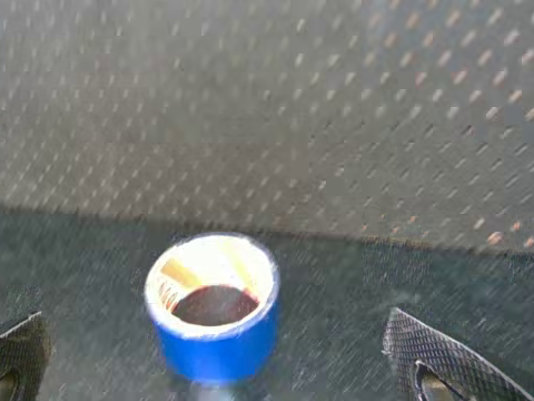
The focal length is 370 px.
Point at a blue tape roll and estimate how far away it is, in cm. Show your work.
Location: (217, 354)
Edge pixels: (148, 308), (277, 308)
Apparent size = 277 - 148 = 129 px
Real size ~ 7.9 cm
Depth = focal length * real size / apparent size = 370 * 7.9 / 129 = 22.7 cm
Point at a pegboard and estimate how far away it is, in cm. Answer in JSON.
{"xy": [356, 117], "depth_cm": 29.7}
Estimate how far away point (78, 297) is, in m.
0.303
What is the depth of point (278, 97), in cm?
30.5
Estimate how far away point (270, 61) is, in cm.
29.6
